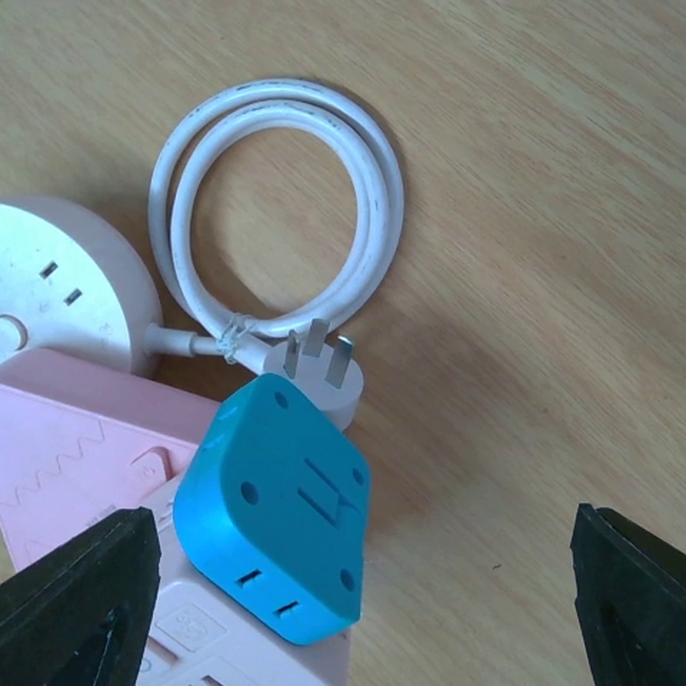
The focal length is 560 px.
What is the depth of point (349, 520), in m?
0.16
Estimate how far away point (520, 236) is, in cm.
19.7
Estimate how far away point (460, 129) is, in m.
0.20
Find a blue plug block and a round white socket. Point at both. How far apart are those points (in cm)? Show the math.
Blue plug block: pixel (277, 509), depth ≈ 13.6 cm
Round white socket: pixel (7, 292), depth ≈ 20.9 cm
Difference across the image ≈ 12.7 cm
Depth difference = 20.9 − 13.6 = 7.3 cm
Straight-line distance = √(difference across the image² + depth difference²) = √(12.7² + 7.3²) = 14.6 cm
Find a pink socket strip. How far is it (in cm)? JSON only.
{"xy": [59, 443], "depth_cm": 19.3}
